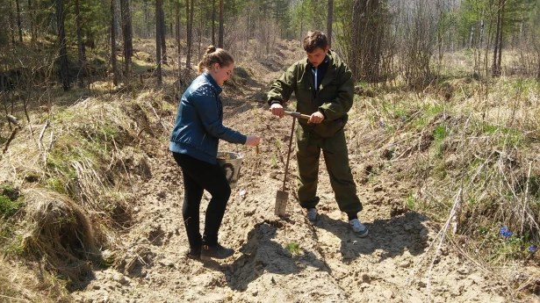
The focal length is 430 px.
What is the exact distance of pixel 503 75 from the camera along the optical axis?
26.8 feet

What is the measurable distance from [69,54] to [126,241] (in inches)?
565

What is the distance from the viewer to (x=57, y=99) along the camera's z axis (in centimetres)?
1003

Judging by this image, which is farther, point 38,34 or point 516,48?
point 516,48

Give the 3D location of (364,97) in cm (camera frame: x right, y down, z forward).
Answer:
(188, -106, 847)

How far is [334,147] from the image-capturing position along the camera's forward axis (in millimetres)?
4024

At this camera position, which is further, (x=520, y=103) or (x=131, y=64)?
(x=131, y=64)

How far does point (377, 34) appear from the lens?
9487mm

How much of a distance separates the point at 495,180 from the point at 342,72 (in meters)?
1.75

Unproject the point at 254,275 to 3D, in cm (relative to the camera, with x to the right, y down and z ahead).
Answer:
(-13, 98, 339)

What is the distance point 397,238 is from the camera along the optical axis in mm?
4036

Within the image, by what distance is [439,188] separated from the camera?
14.5 ft

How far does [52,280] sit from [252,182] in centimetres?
299

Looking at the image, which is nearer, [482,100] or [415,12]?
[482,100]

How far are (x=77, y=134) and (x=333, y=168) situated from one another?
10.5 ft

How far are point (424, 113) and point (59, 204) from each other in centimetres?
478

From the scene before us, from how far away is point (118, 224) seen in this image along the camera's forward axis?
4108 mm

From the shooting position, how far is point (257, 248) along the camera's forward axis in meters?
3.72

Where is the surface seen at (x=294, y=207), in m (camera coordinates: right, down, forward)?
(0.26, 0.60, 4.56)

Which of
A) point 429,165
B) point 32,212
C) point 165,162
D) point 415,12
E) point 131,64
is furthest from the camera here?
point 131,64

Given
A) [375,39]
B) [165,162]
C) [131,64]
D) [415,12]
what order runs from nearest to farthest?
[165,162] → [415,12] → [375,39] → [131,64]

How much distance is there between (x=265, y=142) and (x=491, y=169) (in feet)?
13.0

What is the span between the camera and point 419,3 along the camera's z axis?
798 centimetres
